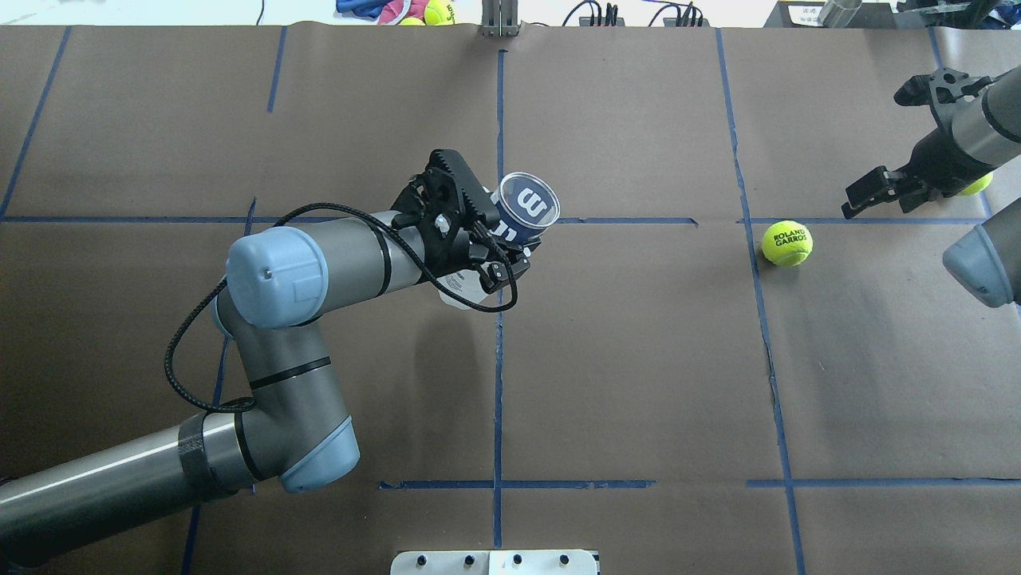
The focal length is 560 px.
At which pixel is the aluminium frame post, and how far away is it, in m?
(500, 17), 0.992 m
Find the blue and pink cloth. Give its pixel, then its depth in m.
(387, 10), 1.168 m
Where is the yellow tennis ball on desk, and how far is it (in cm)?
(435, 12), 111.6 cm
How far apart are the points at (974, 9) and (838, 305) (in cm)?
79.2
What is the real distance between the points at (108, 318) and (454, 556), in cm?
61.7
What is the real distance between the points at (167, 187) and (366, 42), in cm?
42.6
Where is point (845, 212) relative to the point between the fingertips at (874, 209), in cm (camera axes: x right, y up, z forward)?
-5.3, -0.7, -2.0
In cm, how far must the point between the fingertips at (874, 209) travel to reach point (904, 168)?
11.1
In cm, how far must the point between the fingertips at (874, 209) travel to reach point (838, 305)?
15.6
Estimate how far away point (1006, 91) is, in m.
0.553
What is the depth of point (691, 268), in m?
0.869
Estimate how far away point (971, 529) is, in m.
0.742
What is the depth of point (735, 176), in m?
0.932
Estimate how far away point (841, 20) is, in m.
1.077
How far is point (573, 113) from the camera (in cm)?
97.5
